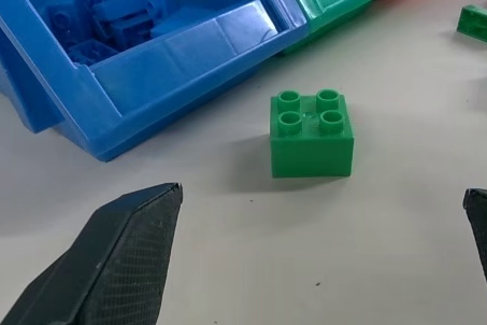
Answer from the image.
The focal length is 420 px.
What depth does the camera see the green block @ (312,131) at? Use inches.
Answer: 6.3 in
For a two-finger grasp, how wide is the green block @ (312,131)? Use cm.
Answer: 3.1 cm
